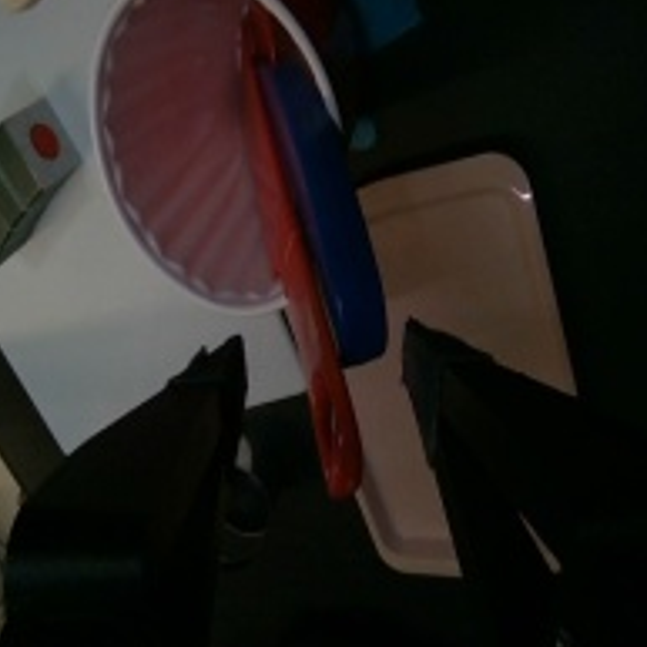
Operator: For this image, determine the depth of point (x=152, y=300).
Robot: That's 362 mm.
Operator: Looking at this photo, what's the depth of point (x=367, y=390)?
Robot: 342 mm from the camera.
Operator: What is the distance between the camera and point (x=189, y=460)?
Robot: It's 90 mm away.
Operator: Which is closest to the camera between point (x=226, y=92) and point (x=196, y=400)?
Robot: Point (x=196, y=400) is the nearer one.
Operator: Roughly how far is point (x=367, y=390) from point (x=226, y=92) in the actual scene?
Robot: Roughly 165 mm.
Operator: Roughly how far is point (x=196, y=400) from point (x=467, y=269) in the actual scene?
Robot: 212 mm or so.
